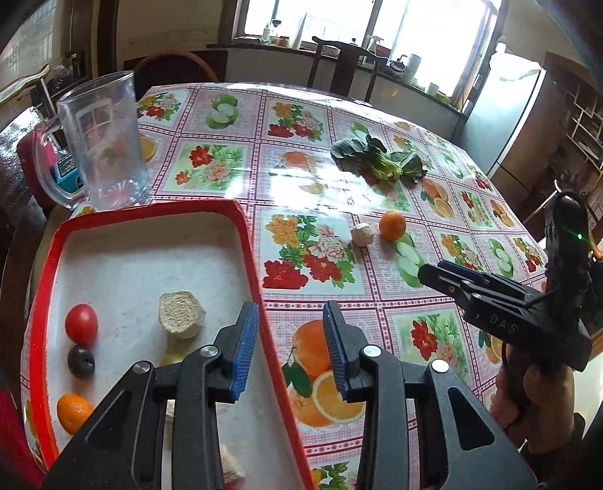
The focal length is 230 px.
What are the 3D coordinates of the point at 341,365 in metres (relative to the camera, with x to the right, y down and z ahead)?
(0.019, 0.043, 0.075)

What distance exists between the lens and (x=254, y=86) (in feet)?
1.186

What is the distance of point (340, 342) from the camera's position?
8.6 centimetres

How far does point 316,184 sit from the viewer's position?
299 millimetres

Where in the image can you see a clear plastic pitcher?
[103,143]

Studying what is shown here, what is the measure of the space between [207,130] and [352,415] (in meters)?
0.396

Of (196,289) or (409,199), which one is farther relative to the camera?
(409,199)

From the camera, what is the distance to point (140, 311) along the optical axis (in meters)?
0.160

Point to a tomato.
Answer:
(81,324)

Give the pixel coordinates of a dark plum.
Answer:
[80, 361]

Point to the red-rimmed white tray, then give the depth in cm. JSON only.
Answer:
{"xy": [150, 213], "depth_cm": 19.6}

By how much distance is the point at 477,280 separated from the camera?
0.548 feet

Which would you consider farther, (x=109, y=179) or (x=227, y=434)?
(x=109, y=179)

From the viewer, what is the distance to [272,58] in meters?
1.099

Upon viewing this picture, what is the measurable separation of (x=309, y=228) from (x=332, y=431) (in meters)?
0.199

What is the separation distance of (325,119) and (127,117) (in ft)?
1.084

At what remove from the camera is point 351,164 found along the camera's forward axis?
1.122ft

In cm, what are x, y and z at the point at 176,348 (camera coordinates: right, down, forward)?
(-8.7, 7.7, 15.1)

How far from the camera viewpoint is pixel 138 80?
1056mm

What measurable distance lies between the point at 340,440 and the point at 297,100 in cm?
48.8

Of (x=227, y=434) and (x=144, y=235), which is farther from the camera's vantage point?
(x=144, y=235)
